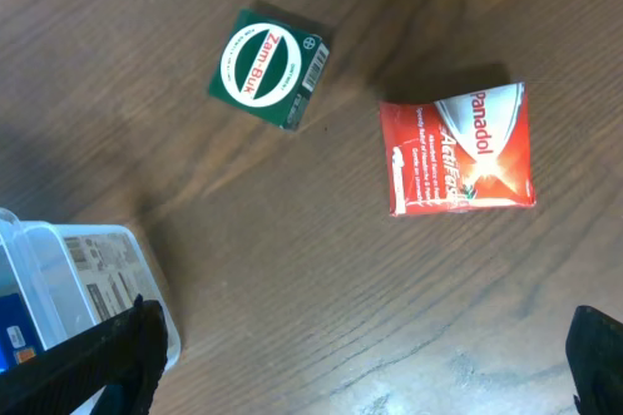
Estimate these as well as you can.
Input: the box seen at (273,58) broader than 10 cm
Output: No
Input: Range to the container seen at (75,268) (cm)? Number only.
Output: 24.1
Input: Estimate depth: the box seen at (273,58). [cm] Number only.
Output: 26.2
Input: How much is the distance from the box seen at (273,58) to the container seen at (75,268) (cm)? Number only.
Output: 17.6
